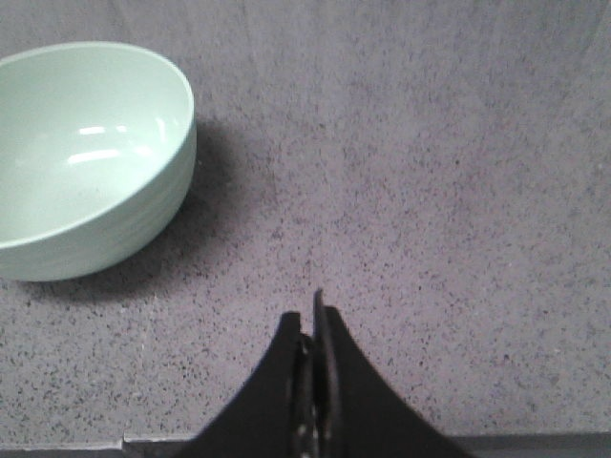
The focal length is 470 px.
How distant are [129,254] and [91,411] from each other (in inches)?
3.82

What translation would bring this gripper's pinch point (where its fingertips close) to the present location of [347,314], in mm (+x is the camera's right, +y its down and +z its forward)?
(27, 33, 199)

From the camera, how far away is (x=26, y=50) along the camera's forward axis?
54.7cm

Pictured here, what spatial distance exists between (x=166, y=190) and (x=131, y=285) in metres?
0.09

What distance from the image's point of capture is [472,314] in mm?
311

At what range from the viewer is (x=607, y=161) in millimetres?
391

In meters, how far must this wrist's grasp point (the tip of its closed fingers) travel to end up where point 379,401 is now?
0.04

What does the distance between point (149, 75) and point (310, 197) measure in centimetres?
15.7

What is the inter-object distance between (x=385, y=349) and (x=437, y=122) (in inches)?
8.99

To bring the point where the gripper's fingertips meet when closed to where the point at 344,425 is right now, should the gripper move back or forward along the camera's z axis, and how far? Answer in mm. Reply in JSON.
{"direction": "back", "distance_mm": 48}

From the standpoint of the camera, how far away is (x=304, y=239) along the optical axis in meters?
0.36

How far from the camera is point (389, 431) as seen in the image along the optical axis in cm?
6.6

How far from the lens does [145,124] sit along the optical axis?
1.305 feet

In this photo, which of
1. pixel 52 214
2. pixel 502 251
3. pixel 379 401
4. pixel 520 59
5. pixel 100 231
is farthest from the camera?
pixel 520 59

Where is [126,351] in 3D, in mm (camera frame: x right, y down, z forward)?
(-114, 87, 307)

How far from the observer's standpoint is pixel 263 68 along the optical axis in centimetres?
50.0

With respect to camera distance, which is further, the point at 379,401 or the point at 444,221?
the point at 444,221

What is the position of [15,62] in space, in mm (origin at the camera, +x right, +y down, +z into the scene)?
(-217, -118, 359)

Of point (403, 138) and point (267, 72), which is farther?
point (267, 72)

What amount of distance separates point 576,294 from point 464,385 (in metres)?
0.10

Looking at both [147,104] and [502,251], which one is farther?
[147,104]

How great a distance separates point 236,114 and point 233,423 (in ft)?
1.35

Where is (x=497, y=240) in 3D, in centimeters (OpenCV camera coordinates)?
(14.3, 1.7, 34.6)

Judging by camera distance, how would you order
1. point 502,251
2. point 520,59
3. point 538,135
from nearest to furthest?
point 502,251 < point 538,135 < point 520,59

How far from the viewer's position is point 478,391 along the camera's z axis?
28.0 cm

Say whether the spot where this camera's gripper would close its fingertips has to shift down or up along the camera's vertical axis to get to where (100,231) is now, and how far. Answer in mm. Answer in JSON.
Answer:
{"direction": "up", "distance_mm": 24}

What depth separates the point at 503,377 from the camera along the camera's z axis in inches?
11.19
